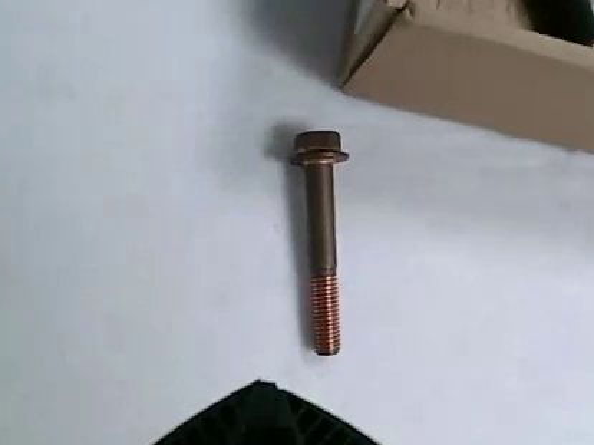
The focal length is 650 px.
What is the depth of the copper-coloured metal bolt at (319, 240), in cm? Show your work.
True span ≈ 7.7 cm
Edges: (319, 131), (319, 353)
Span in pixels = 353 - 131 = 222 px
Depth = focal length × true span / span in pixels = 650 × 7.7 / 222 = 22.5 cm
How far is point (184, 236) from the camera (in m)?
0.228
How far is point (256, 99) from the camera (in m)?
0.235
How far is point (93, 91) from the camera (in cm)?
22.5
